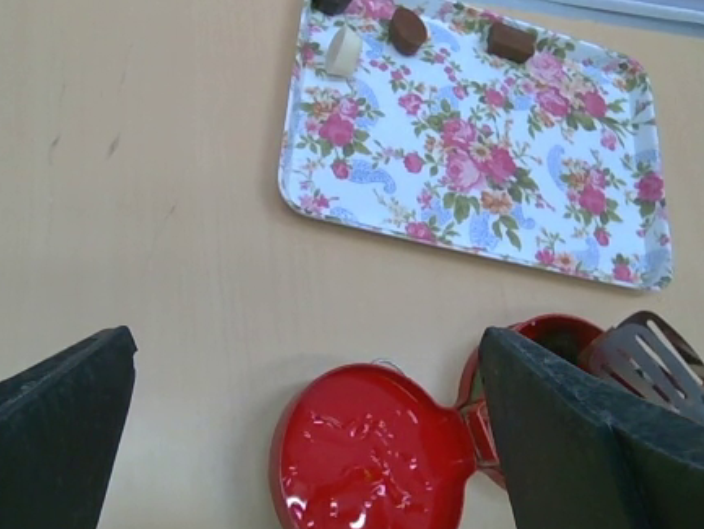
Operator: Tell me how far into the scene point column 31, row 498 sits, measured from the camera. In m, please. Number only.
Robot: 0.097
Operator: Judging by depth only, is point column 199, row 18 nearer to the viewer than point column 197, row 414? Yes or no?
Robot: no
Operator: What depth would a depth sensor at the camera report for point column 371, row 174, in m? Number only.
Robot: 0.428
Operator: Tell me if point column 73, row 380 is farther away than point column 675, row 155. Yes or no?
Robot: no
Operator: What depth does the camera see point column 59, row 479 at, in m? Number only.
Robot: 0.107
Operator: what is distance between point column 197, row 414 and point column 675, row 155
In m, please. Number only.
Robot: 0.433
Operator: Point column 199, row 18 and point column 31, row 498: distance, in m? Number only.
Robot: 0.396
